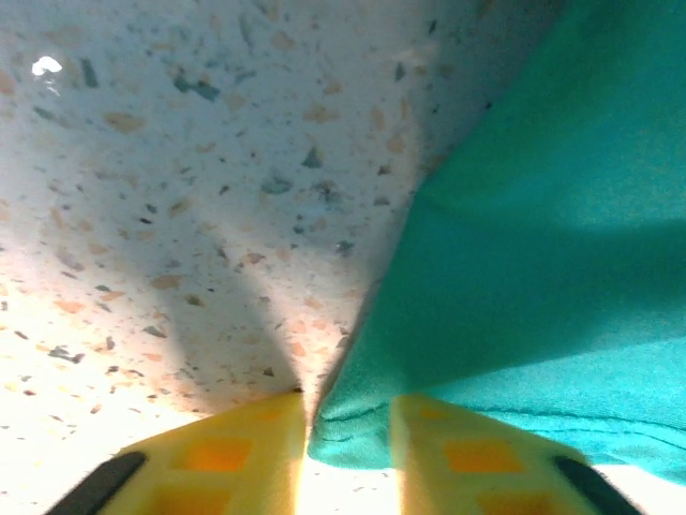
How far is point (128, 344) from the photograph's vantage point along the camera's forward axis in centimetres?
7.6

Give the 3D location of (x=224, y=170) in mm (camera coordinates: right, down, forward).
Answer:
(-16, -12, 56)

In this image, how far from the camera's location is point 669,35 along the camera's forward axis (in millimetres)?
48

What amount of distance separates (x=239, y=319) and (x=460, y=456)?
0.146ft

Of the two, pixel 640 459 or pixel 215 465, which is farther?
pixel 640 459

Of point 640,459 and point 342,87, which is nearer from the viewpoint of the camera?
point 342,87

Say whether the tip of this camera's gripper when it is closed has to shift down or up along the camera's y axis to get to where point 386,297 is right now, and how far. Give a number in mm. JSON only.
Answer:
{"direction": "up", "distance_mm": 27}

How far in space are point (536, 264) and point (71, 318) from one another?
0.260 feet

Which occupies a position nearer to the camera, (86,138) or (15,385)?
(86,138)

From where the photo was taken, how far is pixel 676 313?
0.077 m

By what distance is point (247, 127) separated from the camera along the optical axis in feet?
0.172

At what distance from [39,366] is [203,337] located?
0.105ft

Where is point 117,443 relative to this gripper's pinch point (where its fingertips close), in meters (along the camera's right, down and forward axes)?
(-0.054, 0.009, 0.003)

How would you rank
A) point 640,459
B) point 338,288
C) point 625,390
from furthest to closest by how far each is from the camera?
point 640,459, point 625,390, point 338,288

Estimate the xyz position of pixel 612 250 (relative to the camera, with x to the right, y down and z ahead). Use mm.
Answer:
(45, -1, 68)

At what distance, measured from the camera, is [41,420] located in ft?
0.288

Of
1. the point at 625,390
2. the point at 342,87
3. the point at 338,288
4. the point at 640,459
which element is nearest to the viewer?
the point at 342,87

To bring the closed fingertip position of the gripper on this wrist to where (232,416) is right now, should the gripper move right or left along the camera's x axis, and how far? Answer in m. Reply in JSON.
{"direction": "left", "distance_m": 0.021}

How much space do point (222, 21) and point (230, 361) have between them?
0.059 meters

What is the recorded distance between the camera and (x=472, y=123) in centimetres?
5.5

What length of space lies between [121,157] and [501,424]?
0.072m

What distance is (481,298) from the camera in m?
0.073

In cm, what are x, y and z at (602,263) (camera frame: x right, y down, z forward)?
(4.4, 0.1, 7.0)

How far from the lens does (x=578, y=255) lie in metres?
0.069

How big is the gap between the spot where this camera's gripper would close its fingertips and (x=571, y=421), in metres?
0.055

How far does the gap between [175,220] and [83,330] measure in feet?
0.101

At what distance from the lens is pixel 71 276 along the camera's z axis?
6.5 cm
